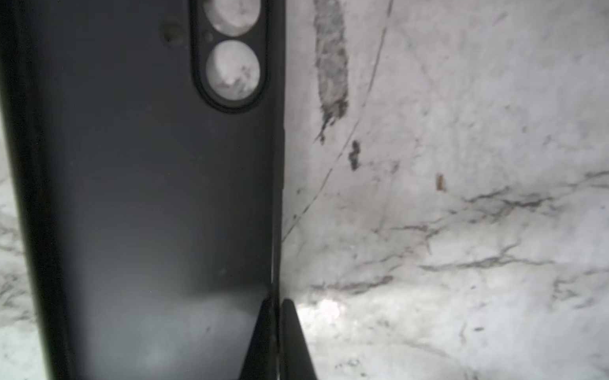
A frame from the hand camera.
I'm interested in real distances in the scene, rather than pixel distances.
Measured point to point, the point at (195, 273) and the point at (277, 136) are 5.7 cm apart.
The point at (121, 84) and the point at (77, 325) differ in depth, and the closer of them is the point at (121, 84).
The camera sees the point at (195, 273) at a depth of 9.8 cm.
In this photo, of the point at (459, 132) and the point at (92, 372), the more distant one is the point at (92, 372).
